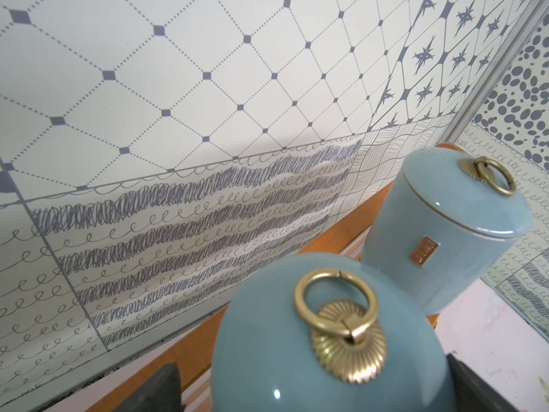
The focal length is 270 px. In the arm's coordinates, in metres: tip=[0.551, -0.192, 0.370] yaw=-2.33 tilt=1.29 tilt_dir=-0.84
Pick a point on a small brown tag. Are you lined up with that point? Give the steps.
Small brown tag: pixel (423, 251)
Where the gripper would land, going straight down: (313, 378)
Offset right in the picture ≈ 0.068 m
Offset up in the picture ≈ 0.070 m
Picture right, in the arm's axes = (cos(yaw), sin(yaw)) = (cos(-2.33), sin(-2.33)) = (-0.688, -0.725)
Picture up, in the arm's axes = (-sin(yaw), cos(yaw)) = (0.725, -0.688)
Move = offset right × picture right + offset up × picture up = 0.068 × (-0.688, -0.725) + 0.070 × (0.725, -0.688) = (0.004, -0.097) m
Goal = tip + move = (0.551, -0.192) + (0.004, -0.097) = (0.555, -0.289) m
Distance to move = √(0.004² + (-0.097)²) = 0.097 m
Lined up (within 0.02 m)? 0.097 ≥ 0.02, so no
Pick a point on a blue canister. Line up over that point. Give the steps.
Blue canister: pixel (453, 216)
Where the gripper would land, going straight down: (313, 378)
Offset right in the picture ≈ 0.069 m
Offset up in the picture ≈ 0.071 m
Picture right, in the arm's axes = (cos(yaw), sin(yaw)) = (cos(-2.33), sin(-2.33)) = (-0.688, -0.725)
Picture up, in the arm's axes = (-sin(yaw), cos(yaw)) = (0.725, -0.688)
Move = offset right × picture right + offset up × picture up = 0.069 × (-0.688, -0.725) + 0.071 × (0.725, -0.688) = (0.004, -0.099) m
Goal = tip + move = (0.551, -0.192) + (0.004, -0.099) = (0.555, -0.291) m
Distance to move = √(0.004² + (-0.099)²) = 0.099 m
Lined up already (within 0.02 m)? 0.099 ≥ 0.02, so no
